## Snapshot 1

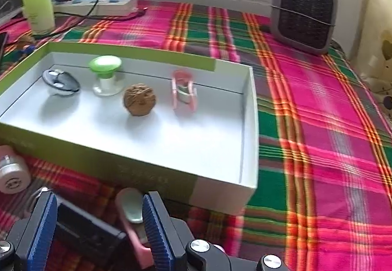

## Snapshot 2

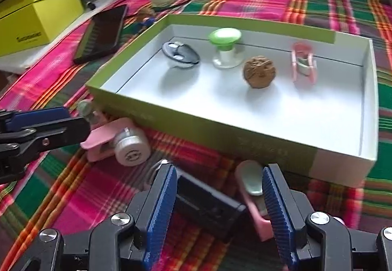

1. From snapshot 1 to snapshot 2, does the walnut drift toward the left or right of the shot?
Right.
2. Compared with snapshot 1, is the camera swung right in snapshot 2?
No.
